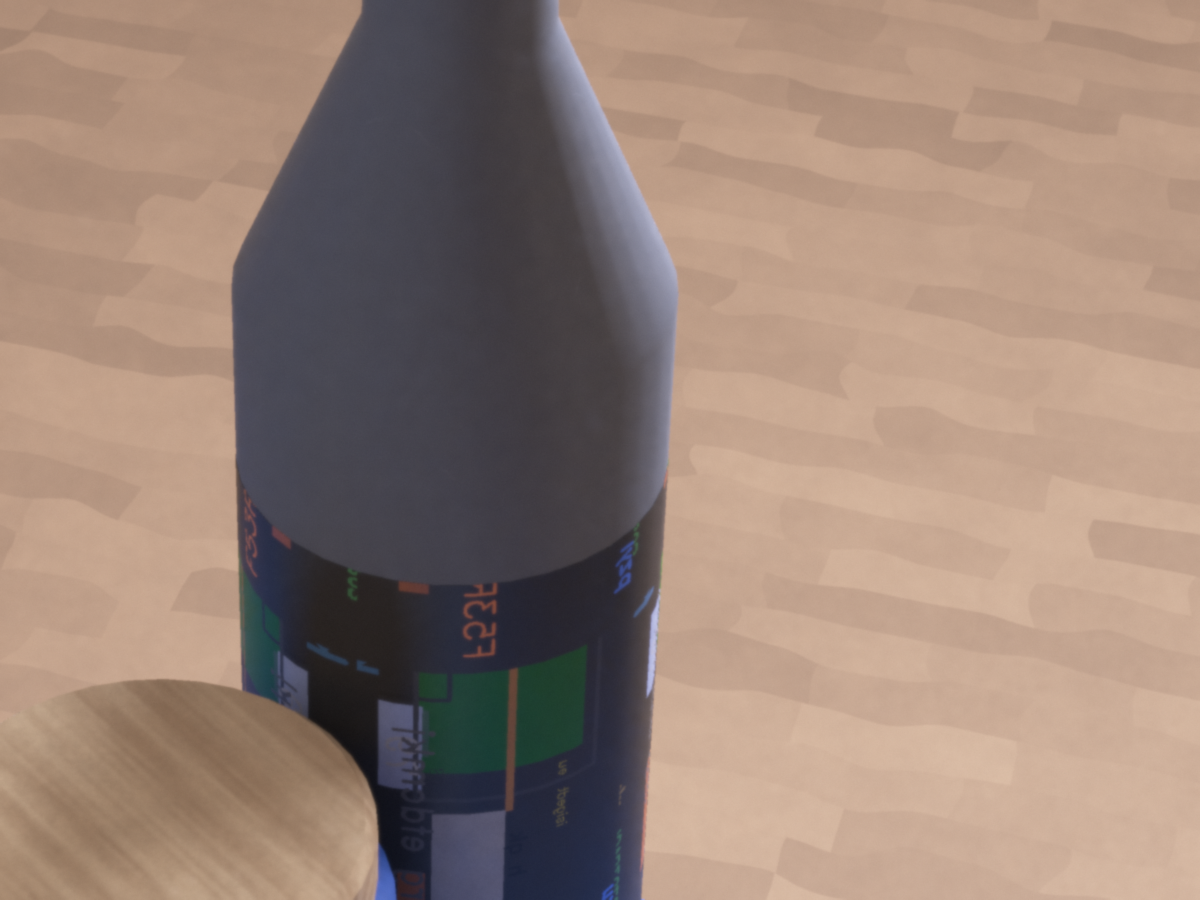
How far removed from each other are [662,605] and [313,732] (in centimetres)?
145.1

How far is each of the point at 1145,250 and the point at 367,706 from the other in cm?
180.5

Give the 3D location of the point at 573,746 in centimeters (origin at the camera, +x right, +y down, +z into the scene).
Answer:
(-0.5, 5.2, 64.5)

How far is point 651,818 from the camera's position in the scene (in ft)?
6.35

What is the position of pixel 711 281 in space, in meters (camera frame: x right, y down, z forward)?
(0.071, -0.108, 2.338)

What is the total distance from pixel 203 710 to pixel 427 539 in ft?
0.18

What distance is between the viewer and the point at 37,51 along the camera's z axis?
8.303 ft

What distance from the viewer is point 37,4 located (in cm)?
258.1

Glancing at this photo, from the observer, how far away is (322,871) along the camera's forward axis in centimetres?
60.2

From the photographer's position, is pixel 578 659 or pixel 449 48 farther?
pixel 578 659

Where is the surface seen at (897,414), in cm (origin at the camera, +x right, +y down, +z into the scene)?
(18.2, -2.2, 223.2)

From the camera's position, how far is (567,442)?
0.60 m

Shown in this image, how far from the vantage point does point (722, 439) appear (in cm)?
220.5

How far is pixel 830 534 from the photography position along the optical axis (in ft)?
7.00

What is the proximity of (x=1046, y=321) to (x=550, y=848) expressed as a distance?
1.69 m

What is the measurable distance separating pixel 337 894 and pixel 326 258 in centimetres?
10.4

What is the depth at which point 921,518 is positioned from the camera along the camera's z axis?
215.0 centimetres

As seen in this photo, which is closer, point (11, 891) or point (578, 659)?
point (11, 891)

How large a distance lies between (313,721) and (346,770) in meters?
0.02

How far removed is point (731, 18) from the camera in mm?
2602
